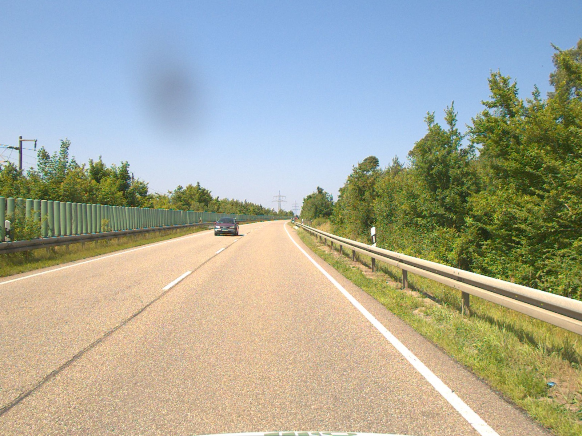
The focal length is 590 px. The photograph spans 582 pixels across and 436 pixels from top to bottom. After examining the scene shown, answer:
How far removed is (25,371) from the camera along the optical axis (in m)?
5.69

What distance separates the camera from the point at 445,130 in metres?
21.8

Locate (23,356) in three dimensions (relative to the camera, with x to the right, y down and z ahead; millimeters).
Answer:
(-2876, 1423, 6268)

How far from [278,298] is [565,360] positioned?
5538mm

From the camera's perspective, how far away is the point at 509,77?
15798 millimetres

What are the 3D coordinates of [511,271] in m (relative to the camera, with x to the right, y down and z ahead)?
(5.64, 1.31, 15.17)

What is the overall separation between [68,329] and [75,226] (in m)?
16.5

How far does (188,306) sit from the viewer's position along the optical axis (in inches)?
390

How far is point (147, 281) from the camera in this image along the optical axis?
13724 millimetres

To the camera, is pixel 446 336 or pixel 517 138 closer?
pixel 446 336

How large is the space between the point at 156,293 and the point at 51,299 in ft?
6.35

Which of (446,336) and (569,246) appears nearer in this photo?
(446,336)

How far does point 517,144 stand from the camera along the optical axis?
16.1 meters

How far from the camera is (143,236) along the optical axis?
35.9 m

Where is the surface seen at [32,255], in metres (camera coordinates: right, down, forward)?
(-8.12, 1.14, 18.29)

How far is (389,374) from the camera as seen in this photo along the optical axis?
5854 mm

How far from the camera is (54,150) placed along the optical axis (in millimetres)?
31840

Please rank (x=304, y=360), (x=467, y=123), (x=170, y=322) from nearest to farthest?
(x=304, y=360) → (x=170, y=322) → (x=467, y=123)

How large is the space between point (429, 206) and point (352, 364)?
51.0 ft

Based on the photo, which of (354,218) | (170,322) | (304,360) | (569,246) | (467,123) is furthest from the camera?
(354,218)

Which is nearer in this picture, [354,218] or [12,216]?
[12,216]

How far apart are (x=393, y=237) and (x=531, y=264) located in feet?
44.3

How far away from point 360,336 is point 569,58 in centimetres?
931
